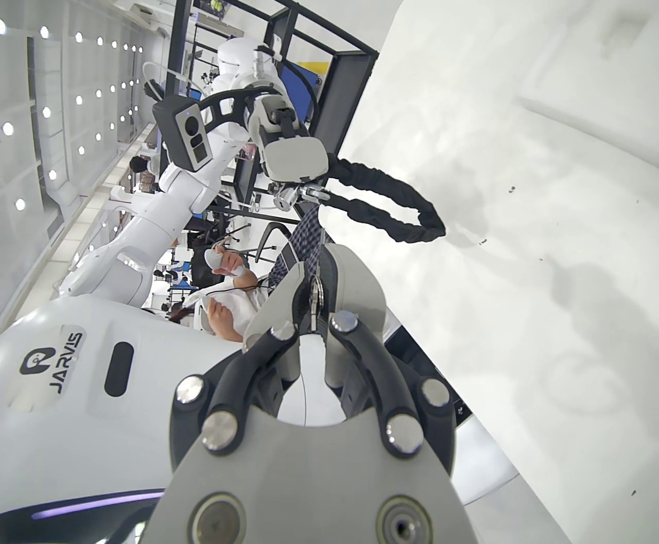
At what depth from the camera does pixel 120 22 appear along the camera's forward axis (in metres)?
4.432

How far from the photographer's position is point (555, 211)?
0.293 m

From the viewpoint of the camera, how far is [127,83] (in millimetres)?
5043

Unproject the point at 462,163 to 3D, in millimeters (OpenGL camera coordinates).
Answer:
(239, 169, -402)

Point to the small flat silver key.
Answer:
(315, 299)

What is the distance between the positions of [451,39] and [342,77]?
0.782m

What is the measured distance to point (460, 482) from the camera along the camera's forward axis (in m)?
0.610

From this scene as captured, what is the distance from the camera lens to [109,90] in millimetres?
4864

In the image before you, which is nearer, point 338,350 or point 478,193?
point 338,350

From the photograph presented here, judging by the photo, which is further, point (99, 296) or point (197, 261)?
point (197, 261)

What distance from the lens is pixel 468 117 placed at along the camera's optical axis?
393mm

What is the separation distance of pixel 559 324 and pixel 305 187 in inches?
13.75

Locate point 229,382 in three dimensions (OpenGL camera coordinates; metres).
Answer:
(-0.025, -0.032, -0.066)

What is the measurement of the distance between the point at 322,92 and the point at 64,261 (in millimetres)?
6014

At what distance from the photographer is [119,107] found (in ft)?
17.109

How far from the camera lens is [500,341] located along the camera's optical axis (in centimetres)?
34.0

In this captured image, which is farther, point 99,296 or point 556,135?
point 99,296

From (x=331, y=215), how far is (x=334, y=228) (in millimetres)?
44
